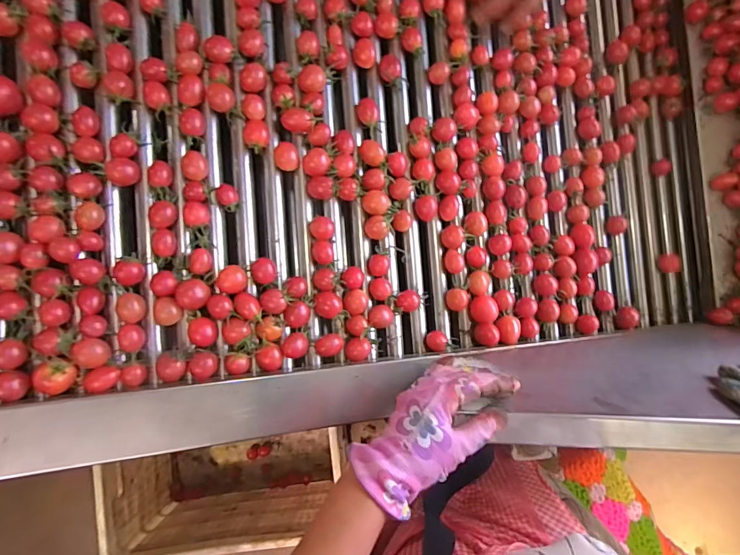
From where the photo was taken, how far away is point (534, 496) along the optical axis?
0.43m

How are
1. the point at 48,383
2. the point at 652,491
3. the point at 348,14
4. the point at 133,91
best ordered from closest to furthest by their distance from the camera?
the point at 48,383, the point at 133,91, the point at 348,14, the point at 652,491

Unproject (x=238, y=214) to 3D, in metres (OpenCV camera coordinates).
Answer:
(-0.139, -0.067, 0.461)

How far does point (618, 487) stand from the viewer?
64.9 centimetres

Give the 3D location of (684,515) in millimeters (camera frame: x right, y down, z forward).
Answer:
(849, 640, 1096)

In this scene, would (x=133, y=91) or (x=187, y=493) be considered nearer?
(x=133, y=91)

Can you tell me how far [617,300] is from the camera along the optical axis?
1.911 feet

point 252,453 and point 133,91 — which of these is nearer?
point 133,91

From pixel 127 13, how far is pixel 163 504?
3.583 ft

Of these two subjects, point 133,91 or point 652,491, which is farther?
point 652,491

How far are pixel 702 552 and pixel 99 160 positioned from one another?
1.58 m

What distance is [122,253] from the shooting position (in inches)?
17.13

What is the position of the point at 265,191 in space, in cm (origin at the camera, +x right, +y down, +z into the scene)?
(-11.4, -9.5, 47.4)

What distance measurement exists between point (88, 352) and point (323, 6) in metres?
0.45

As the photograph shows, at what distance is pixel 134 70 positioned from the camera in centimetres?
43.8

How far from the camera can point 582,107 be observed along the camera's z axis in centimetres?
58.0

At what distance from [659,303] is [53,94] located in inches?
30.36

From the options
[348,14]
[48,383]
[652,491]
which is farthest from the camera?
[652,491]

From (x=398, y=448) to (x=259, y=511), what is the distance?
2.658 feet

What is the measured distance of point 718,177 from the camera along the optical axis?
563 millimetres

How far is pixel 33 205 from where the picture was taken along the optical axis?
40.2 centimetres

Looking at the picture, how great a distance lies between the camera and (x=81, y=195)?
1.345 ft

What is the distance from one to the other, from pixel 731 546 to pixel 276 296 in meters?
1.43
